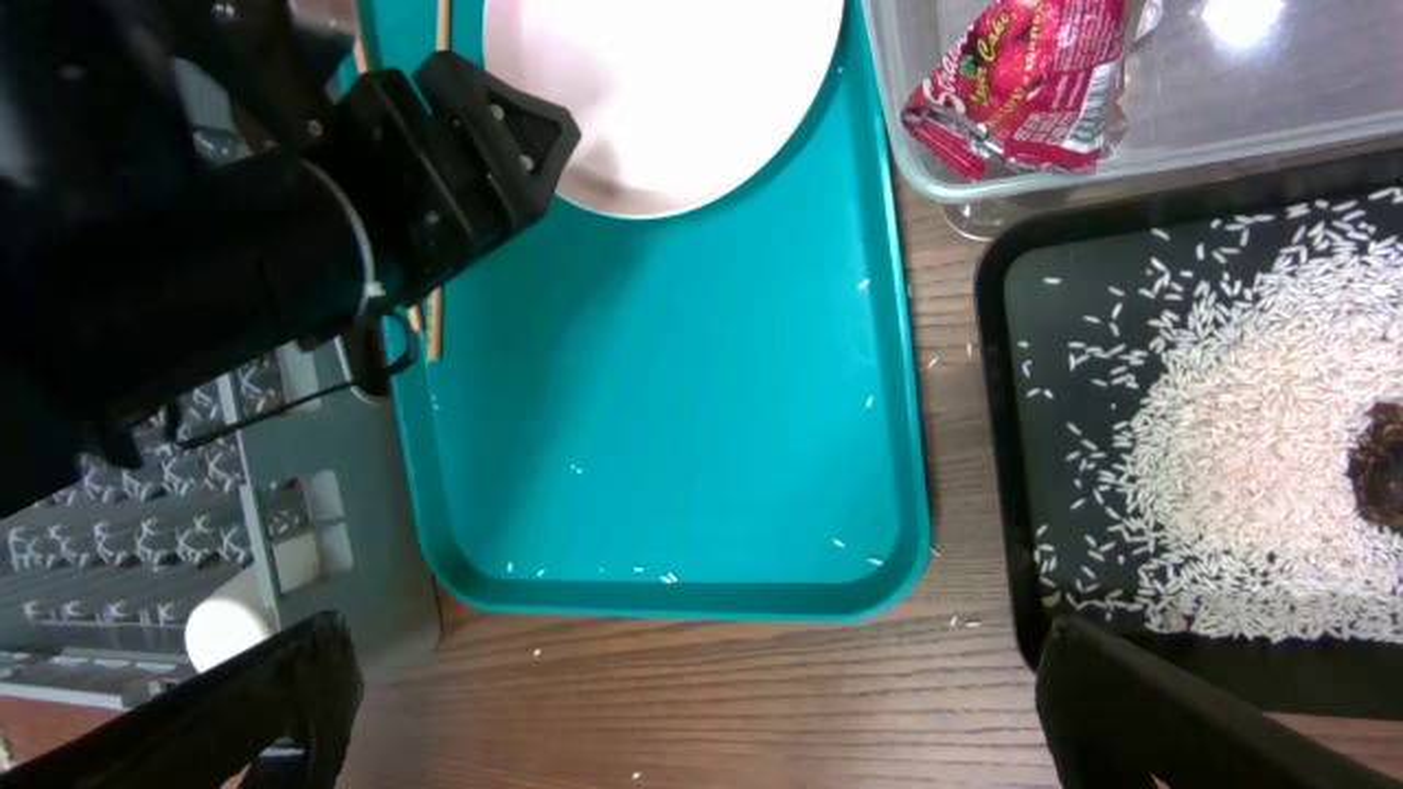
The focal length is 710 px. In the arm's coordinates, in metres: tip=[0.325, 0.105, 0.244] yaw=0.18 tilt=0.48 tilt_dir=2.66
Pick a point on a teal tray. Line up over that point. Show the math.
Teal tray: pixel (660, 441)
Going straight down, the gripper lands at: (905, 403)
Gap right in the picture: about -0.124 m
Gap up in the picture: about -0.030 m
Picture right, in the arm's axes = (cos(yaw), sin(yaw)) = (cos(0.18), sin(0.18)) = (0.984, 0.179)
Picture up, in the arm's axes = (-sin(yaw), cos(yaw)) = (-0.179, 0.984)
Move = gap right * picture right + gap up * picture up = -0.124 * (0.984, 0.179) + (-0.030) * (-0.179, 0.984) = (-0.117, -0.052) m
Goal = tip + move = (0.325, 0.105) + (-0.117, -0.052) = (0.208, 0.053) m
Length of the move = sqrt((-0.117)^2 + (-0.052)^2) = 0.128 m
Lined up before moving (within 0.02 m)? 0.128 >= 0.02, so no
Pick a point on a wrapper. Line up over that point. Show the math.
Wrapper: pixel (1031, 69)
Going straight down, the gripper lands at: (905, 403)
Gap right in the picture: about 0.041 m
Gap up in the picture: about 0.118 m
Picture right, in the arm's axes = (cos(yaw), sin(yaw)) = (cos(0.18), sin(0.18)) = (0.984, 0.179)
Picture up, in the arm's axes = (-sin(yaw), cos(yaw)) = (-0.179, 0.984)
Move = gap right * picture right + gap up * picture up = 0.041 * (0.984, 0.179) + 0.118 * (-0.179, 0.984) = (0.019, 0.123) m
Goal = tip + move = (0.325, 0.105) + (0.019, 0.123) = (0.344, 0.228) m
Length of the move = sqrt(0.019^2 + 0.123^2) = 0.124 m
Lined up before moving (within 0.02 m)? 0.124 >= 0.02, so no
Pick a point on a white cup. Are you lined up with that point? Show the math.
White cup: pixel (222, 632)
Going straight down, the gripper lands at: (905, 403)
Gap right in the picture: about -0.333 m
Gap up in the picture: about -0.133 m
Picture right, in the arm's axes = (cos(yaw), sin(yaw)) = (cos(0.18), sin(0.18)) = (0.984, 0.179)
Picture up, in the arm's axes = (-sin(yaw), cos(yaw)) = (-0.179, 0.984)
Move = gap right * picture right + gap up * picture up = -0.333 * (0.984, 0.179) + (-0.133) * (-0.179, 0.984) = (-0.304, -0.190) m
Goal = tip + move = (0.325, 0.105) + (-0.304, -0.190) = (0.021, -0.085) m
Length of the move = sqrt((-0.304)^2 + (-0.190)^2) = 0.358 m
Lined up (within 0.02 m)? 0.358 >= 0.02, so no
